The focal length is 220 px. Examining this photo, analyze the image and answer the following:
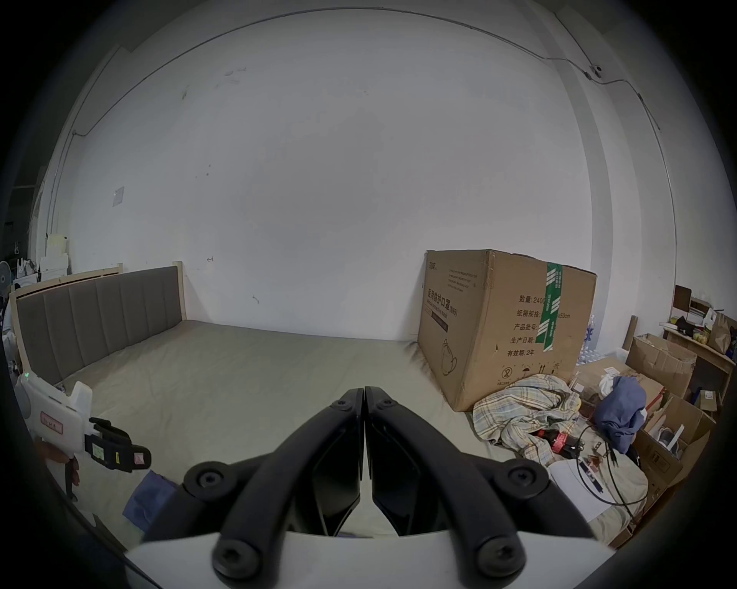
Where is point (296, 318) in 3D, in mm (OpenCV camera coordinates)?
(-398, 127, 1158)

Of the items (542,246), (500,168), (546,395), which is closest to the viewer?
(546,395)

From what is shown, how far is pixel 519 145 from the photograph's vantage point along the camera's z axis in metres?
0.965

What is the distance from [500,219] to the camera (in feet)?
3.516

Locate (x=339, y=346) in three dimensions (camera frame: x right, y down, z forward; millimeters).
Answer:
(-138, 248, 1020)

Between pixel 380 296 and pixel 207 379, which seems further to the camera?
pixel 380 296

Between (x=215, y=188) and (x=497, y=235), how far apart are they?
5.566 ft

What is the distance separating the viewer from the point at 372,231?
3.549 ft

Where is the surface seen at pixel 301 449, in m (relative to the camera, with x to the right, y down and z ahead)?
(-0.021, 0.050, 0.057)

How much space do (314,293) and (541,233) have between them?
1459 mm

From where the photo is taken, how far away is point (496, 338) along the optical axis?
0.539m

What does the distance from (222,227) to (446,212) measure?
1272 mm

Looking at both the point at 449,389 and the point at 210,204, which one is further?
the point at 210,204

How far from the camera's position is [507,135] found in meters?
0.953

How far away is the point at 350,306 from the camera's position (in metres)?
1.152

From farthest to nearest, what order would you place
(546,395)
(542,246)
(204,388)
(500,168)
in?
1. (542,246)
2. (500,168)
3. (204,388)
4. (546,395)

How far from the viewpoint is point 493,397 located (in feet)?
1.768

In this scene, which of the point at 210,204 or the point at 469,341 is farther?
the point at 210,204

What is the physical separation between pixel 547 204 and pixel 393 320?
1286mm

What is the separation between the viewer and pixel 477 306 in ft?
1.807

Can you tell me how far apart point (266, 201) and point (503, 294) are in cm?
116.9

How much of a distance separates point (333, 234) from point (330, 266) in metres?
0.165

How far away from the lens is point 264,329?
1.179 metres
